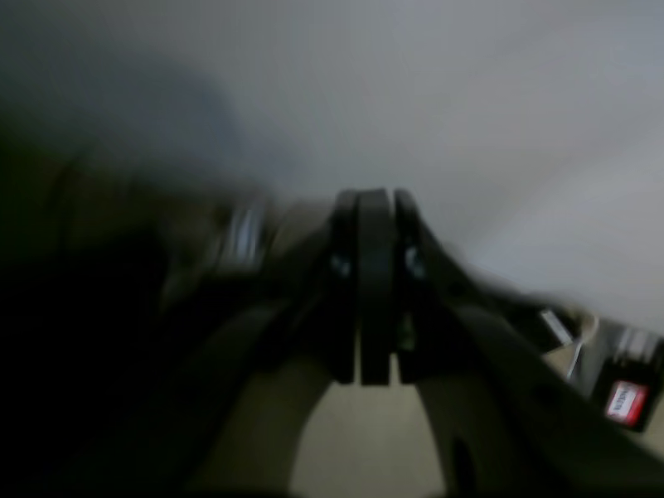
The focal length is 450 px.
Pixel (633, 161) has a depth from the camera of 155 mm.
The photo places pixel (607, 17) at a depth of 147 mm.
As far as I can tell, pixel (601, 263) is 167 mm from the camera.
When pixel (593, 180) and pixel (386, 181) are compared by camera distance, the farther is pixel (386, 181).
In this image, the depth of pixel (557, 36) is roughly 153 mm.
